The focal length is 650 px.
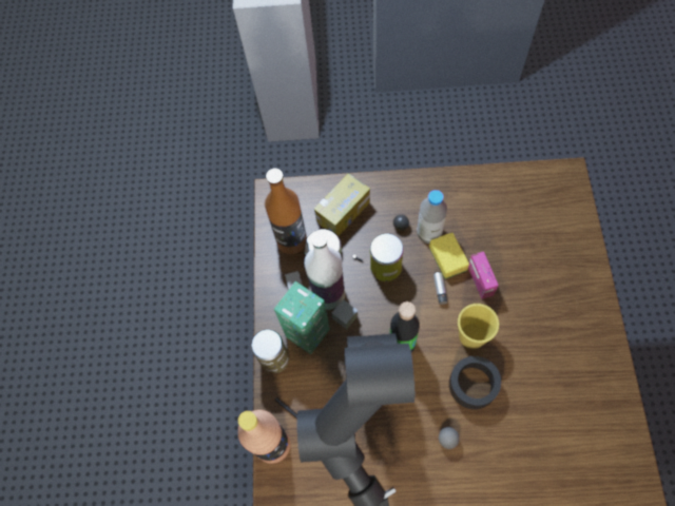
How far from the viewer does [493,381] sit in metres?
1.378

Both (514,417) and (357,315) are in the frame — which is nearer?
(514,417)

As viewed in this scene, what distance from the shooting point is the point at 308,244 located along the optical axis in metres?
1.527

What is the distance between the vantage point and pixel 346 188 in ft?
5.060

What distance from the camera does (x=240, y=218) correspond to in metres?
2.618

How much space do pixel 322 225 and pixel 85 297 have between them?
1.345 metres

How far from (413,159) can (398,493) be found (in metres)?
1.630

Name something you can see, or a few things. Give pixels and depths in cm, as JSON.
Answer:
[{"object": "bottle", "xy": [285, 215], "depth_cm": 138.3}, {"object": "cup", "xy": [477, 325], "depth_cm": 145.9}, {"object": "can", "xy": [270, 351], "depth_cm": 133.7}]

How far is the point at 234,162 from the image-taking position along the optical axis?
272.7 centimetres

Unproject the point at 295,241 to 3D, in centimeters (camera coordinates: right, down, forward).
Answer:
(-9.6, -2.6, 150.4)

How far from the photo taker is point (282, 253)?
1.559m

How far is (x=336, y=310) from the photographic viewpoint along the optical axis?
145.1cm

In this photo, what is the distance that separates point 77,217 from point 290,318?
1.699m

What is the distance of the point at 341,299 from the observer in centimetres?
147.9

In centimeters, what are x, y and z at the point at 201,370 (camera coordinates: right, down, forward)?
(-49.4, 42.8, 237.3)

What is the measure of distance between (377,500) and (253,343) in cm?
40.9

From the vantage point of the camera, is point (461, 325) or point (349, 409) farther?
point (461, 325)

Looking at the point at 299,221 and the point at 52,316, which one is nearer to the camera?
the point at 299,221
